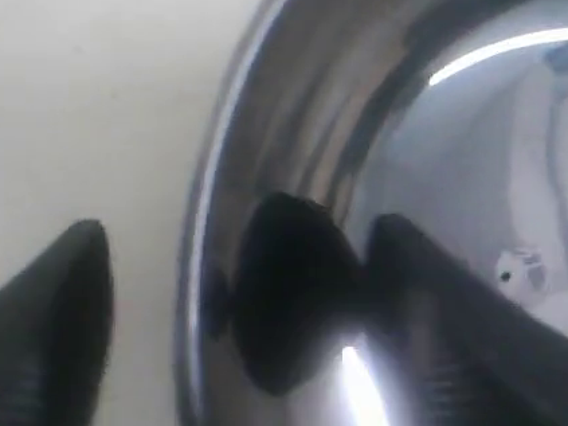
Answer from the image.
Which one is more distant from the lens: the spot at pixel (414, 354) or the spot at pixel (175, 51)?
The spot at pixel (175, 51).
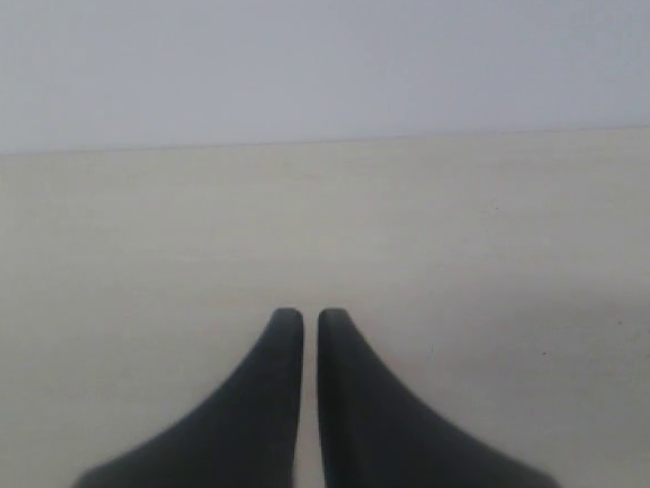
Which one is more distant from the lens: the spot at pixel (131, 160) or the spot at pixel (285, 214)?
The spot at pixel (131, 160).
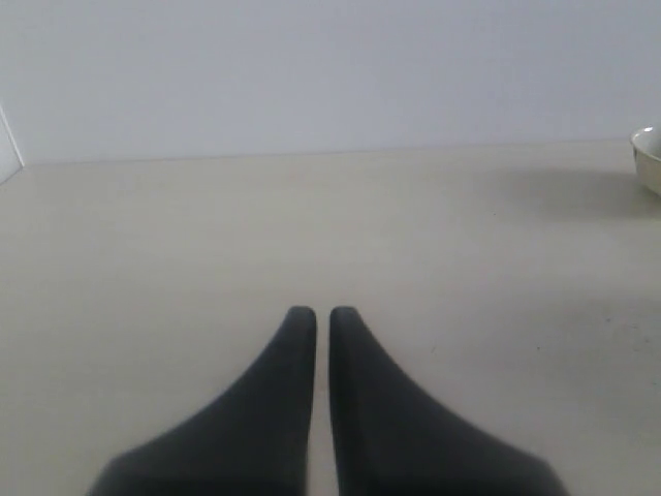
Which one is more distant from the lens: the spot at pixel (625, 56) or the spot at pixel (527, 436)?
The spot at pixel (625, 56).
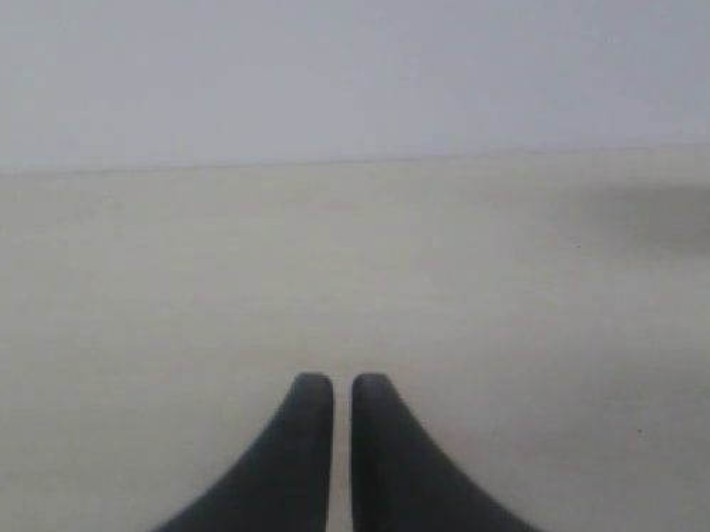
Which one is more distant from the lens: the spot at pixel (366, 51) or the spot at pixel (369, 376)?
The spot at pixel (366, 51).
